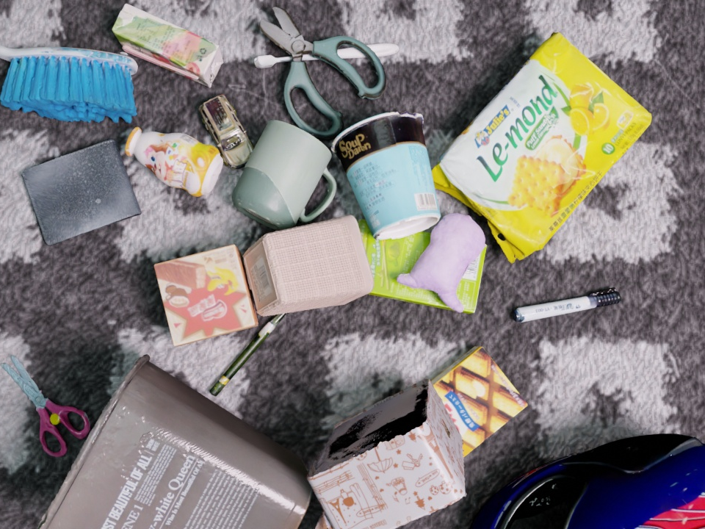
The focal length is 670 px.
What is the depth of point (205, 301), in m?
0.729
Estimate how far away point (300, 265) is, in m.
0.701
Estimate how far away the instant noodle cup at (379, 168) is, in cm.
76.1
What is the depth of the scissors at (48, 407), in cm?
78.5
